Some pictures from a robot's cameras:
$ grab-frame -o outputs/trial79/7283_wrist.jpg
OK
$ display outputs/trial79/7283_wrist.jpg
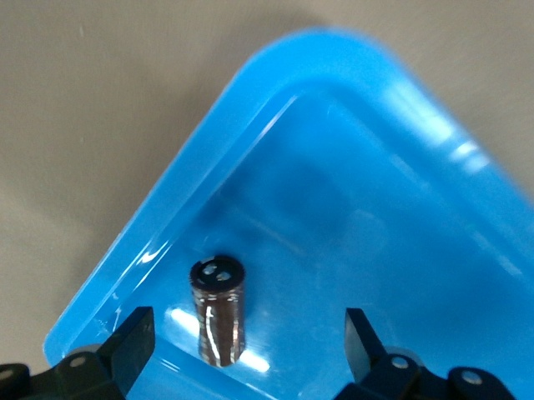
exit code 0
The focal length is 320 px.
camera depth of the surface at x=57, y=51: 5.4 inches
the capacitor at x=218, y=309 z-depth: 6.4 inches
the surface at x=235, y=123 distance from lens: 4.5 inches
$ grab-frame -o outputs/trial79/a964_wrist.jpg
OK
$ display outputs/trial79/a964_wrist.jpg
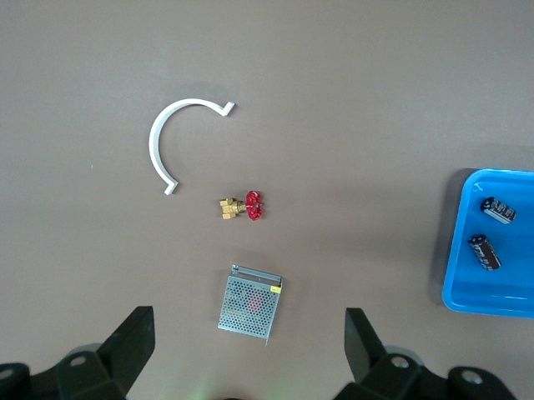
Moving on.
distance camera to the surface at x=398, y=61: 21.1 inches
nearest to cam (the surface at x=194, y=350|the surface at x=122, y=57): the surface at x=122, y=57
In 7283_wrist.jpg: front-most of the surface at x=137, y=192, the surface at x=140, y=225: the surface at x=140, y=225
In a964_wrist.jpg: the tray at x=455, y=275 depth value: 23.7 inches
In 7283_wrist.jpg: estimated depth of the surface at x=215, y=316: 6.5 inches
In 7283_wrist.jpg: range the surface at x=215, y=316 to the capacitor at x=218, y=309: 0.2 inches
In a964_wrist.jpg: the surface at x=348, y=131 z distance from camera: 22.1 inches
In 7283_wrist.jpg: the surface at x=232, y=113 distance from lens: 4.4 inches
